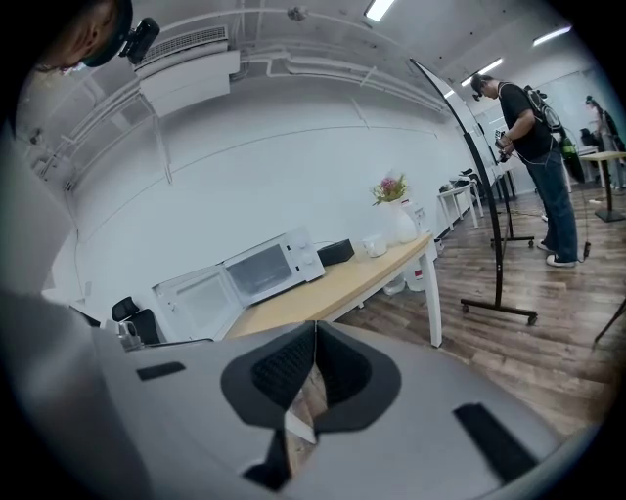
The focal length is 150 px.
Input: Distance from point (440, 161) to point (409, 148)? (Unit: cm) Round it.
Output: approx 124 centimetres
Input: Distance from point (405, 122) to point (401, 124)? (Unit: cm) Round it.
Output: approx 23 centimetres
Input: Distance from point (178, 249) to point (290, 210)? (Unit: cm) Round it.
Output: approx 116 centimetres
Input: Which has the larger depth value, point (290, 210) or point (409, 148)?
Output: Point (409, 148), it's more distant.
Input: distance camera point (440, 161)
(Unit: cm) Round it.
Output: 249 centimetres.
